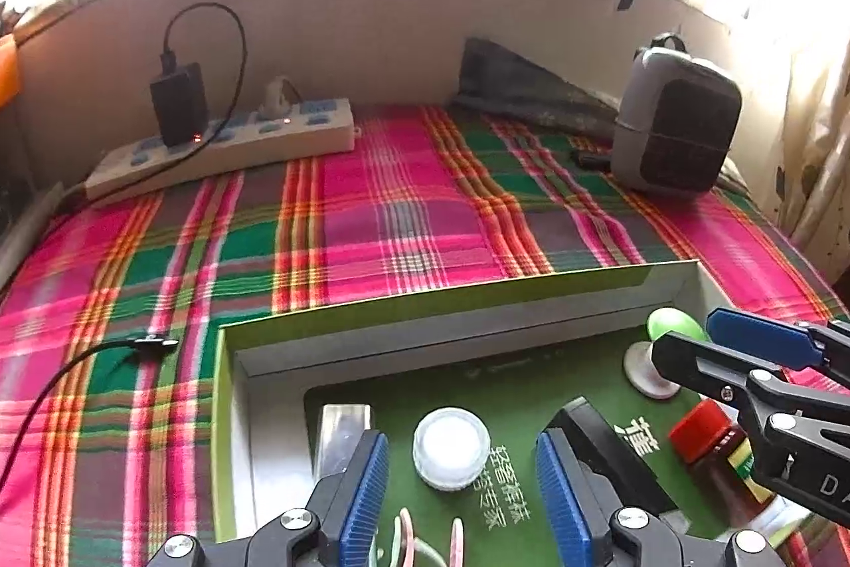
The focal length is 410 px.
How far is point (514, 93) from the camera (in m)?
0.380
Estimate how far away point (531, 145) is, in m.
0.357
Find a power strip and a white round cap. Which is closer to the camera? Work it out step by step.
Power strip: at (319, 126), depth ~ 28.9 cm
White round cap: at (451, 439), depth ~ 14.2 cm
Depths: 14.2 < 28.9
Answer: white round cap
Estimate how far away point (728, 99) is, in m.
0.247
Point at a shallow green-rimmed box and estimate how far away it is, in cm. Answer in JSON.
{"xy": [270, 360], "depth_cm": 16.1}
